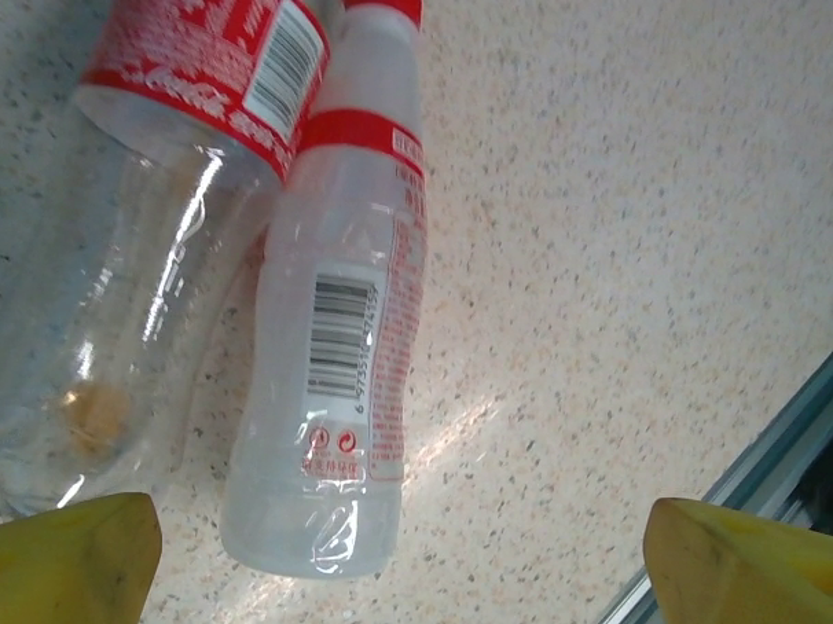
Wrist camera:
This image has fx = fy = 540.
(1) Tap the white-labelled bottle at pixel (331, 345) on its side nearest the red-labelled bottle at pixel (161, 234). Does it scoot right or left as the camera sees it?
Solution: Right.
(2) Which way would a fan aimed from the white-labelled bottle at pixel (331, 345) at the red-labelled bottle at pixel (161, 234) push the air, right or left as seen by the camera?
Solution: Left.
